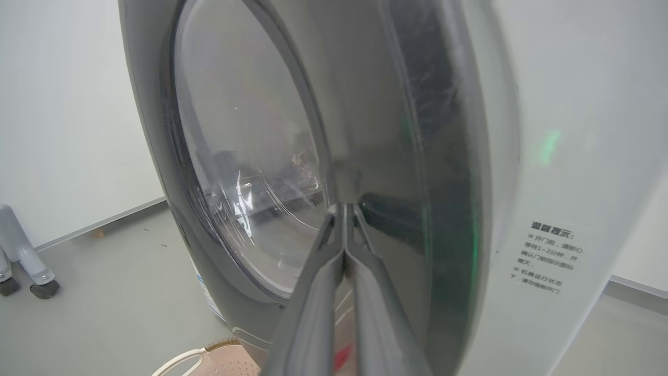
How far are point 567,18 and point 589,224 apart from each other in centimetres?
10.7

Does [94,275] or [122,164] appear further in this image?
[122,164]

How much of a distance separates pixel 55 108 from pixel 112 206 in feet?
1.167

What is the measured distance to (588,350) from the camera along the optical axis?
0.488 metres

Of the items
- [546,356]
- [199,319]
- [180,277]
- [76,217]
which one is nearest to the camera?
[546,356]

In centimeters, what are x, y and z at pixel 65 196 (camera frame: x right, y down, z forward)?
(-88.0, 2.8, 80.7)

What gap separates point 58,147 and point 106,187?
0.603 feet

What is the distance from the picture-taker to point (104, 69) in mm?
811

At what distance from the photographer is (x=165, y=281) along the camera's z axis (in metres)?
0.715

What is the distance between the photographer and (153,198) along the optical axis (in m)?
1.039

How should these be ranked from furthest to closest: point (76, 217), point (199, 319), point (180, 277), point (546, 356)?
point (76, 217), point (180, 277), point (199, 319), point (546, 356)

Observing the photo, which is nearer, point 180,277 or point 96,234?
point 180,277

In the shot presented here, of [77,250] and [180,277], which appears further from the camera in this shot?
[77,250]

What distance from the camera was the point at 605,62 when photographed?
0.116 meters

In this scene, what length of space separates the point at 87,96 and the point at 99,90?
0.038 metres

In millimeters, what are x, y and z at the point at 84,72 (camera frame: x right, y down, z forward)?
(-761, -353, 772)

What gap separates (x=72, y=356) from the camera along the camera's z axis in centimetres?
49.9

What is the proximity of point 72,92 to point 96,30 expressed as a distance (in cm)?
20.2

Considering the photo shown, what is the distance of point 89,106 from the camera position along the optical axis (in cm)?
80.4

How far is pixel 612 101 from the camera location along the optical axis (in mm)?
118

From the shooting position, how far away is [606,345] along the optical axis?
0.491 m

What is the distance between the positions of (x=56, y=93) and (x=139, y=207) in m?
0.453

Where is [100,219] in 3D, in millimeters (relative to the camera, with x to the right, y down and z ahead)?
(-849, 113, 904)
